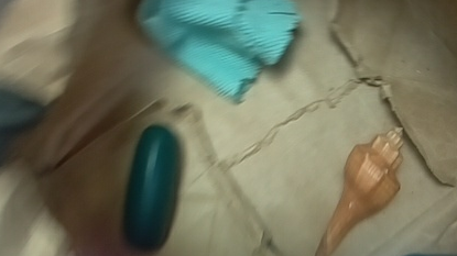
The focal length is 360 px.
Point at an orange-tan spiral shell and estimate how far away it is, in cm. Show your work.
Location: (365, 190)
Edge pixels: (342, 189), (387, 203)
Span in the image = √((387 − 342)² + (203 − 189)²) = 47 px
Real span ≈ 2.5 cm
Distance from the camera = focal length × real span ÷ span in the image = 360 × 2.5 ÷ 47 = 19.1 cm
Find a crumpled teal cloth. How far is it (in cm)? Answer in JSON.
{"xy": [226, 11], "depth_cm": 19.0}
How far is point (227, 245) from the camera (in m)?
0.214
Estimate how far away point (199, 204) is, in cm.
21.8
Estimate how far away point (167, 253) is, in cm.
21.6
